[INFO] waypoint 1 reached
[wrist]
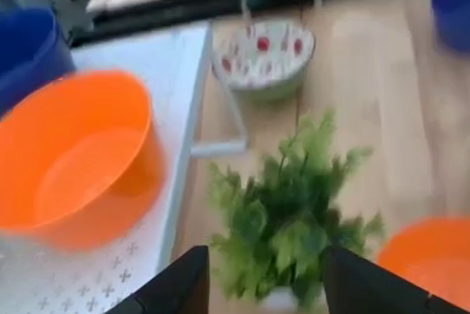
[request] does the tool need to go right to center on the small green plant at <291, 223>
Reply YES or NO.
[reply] YES
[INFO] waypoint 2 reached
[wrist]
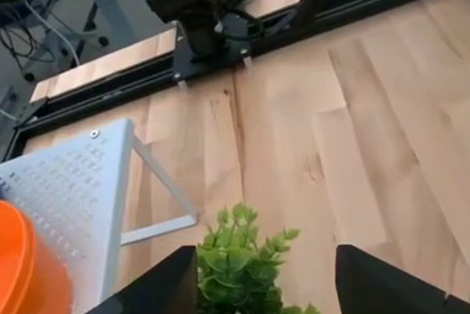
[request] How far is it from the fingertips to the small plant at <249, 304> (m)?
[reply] Around 0.125 meters to the small plant at <249, 304>.
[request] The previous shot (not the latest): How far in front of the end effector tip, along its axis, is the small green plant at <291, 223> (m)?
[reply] Around 0.112 meters forward.
